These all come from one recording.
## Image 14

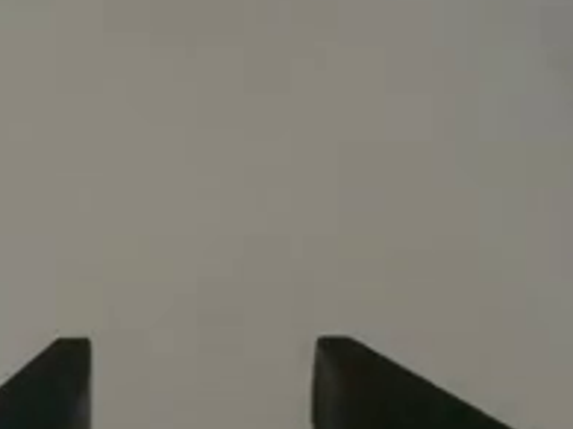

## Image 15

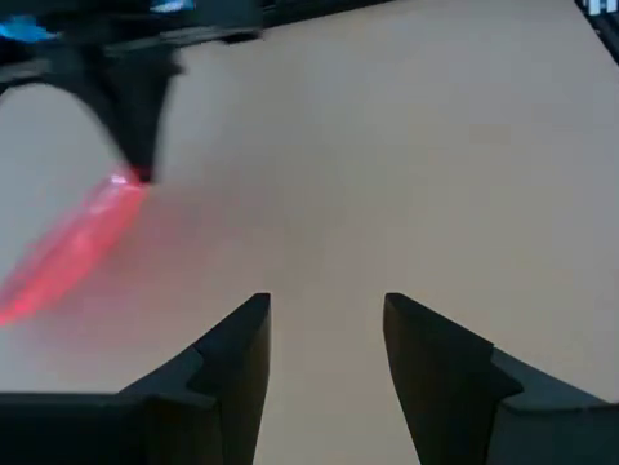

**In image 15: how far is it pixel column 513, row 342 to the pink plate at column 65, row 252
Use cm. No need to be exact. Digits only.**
33

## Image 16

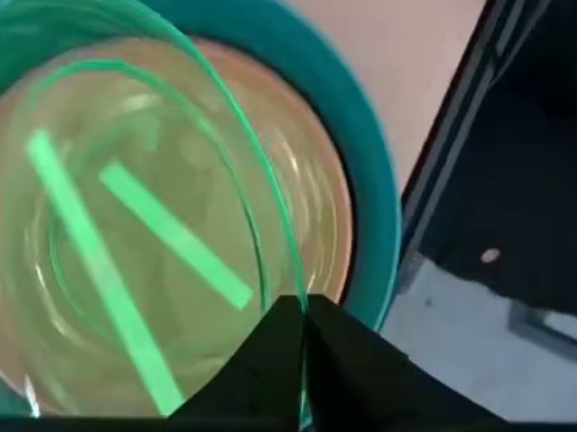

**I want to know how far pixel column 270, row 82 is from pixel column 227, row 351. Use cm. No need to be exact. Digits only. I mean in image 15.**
40

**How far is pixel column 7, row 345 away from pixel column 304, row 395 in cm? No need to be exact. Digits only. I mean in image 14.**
7

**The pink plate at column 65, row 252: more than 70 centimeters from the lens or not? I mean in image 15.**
No

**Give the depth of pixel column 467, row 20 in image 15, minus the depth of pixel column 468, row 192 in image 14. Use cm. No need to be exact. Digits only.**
17

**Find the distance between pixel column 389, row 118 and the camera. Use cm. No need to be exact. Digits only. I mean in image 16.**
31

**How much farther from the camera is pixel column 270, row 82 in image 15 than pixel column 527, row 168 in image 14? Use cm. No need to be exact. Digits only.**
18

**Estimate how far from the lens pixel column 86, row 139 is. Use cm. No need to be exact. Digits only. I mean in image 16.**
24

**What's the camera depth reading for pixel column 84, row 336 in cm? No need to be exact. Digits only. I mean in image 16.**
24

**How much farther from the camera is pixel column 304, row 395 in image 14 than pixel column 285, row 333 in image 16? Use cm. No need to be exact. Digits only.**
14

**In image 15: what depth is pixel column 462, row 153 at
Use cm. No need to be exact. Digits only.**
30

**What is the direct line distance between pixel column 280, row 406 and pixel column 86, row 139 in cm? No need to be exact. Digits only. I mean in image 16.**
21

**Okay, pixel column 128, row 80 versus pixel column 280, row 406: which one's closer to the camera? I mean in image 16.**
pixel column 280, row 406

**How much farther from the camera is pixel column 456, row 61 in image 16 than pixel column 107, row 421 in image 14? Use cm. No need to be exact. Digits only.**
11

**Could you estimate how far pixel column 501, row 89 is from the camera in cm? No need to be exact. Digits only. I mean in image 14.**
25

